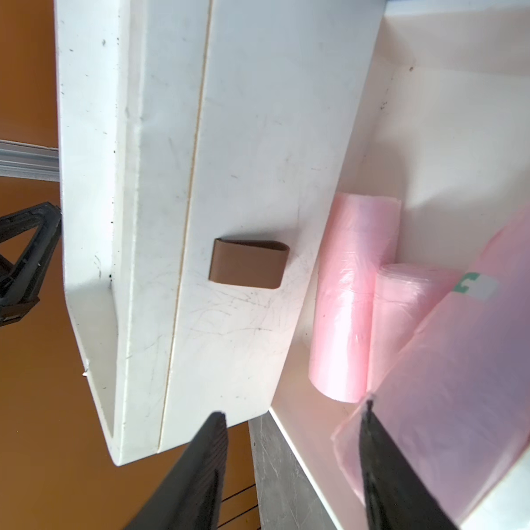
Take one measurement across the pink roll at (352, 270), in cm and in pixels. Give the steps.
Actual size ≈ 12.5 cm
Edge pixels: (326, 395), (369, 196)
Size in pixels = √((369 - 326)² + (395 - 196)²) = 204 px
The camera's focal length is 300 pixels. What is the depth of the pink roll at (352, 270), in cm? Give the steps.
Distance = focal length × actual size / size in pixels = 300 × 12.5 / 204 = 18.4 cm
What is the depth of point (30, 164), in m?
0.541
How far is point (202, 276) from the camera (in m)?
0.140
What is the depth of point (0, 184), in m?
0.531
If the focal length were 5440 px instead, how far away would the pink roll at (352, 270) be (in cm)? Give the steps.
Distance = focal length × actual size / size in pixels = 5440 × 12.5 / 204 = 333.3 cm
